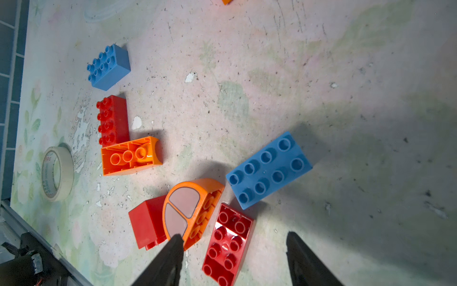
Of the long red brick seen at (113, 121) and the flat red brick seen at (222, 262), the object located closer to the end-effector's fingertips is the flat red brick.
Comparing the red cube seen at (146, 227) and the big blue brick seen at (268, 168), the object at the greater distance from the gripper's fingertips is the red cube.
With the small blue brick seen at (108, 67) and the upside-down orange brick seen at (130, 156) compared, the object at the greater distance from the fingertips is the small blue brick.
